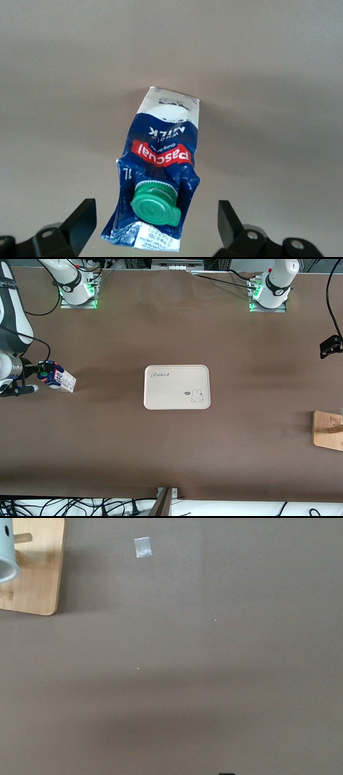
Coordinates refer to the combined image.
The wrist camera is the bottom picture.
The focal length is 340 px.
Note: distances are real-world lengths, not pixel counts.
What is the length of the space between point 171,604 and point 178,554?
0.079 metres

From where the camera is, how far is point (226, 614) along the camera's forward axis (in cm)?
55.0

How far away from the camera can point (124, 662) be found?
0.552 metres

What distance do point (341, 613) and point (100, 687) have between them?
16.02 inches

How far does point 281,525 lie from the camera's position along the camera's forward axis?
53.7 centimetres

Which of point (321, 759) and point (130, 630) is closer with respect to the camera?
point (130, 630)

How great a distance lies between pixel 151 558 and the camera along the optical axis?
1.754ft

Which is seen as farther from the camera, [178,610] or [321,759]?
[321,759]

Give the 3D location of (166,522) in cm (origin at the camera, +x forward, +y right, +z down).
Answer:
(52.9, -0.9, -19.3)

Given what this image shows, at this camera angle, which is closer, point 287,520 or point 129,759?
point 287,520

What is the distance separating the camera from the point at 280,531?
538 mm

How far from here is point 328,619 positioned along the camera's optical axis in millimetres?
557

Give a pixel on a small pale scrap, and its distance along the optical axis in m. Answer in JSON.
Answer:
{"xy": [142, 547], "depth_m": 0.532}

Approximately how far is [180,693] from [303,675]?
201mm

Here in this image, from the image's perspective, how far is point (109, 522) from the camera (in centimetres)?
52.6

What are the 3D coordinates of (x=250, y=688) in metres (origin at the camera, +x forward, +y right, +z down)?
(0.565, 0.129, 0.070)

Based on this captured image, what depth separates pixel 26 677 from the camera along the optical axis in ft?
1.800

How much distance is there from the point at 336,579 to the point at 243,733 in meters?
0.288
